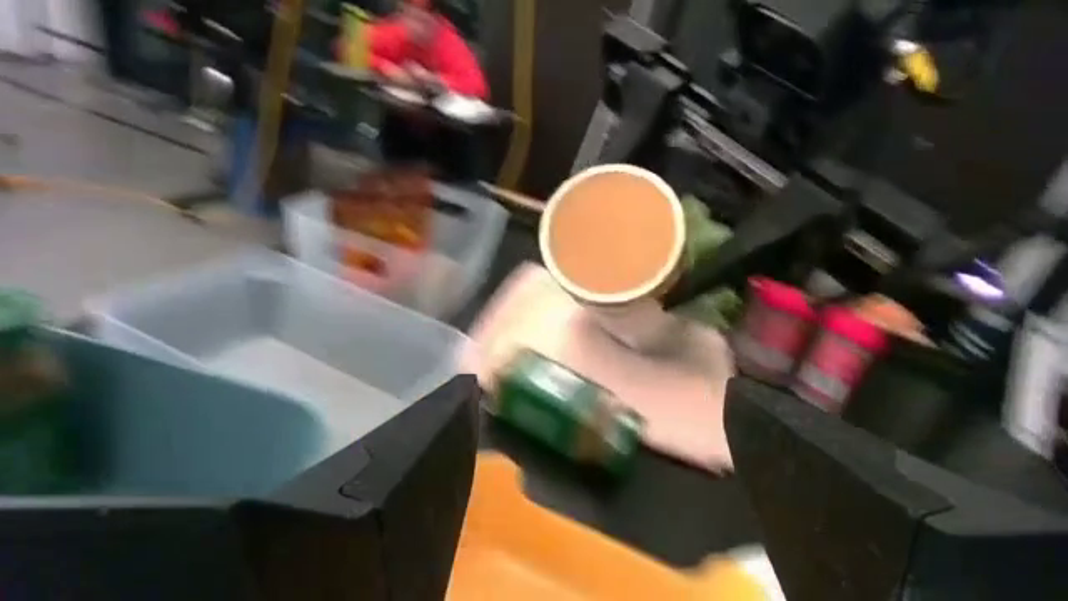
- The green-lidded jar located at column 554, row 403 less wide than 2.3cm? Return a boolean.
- False
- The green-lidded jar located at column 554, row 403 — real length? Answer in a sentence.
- The overall length of the green-lidded jar located at column 554, row 403 works out to 10.6cm.
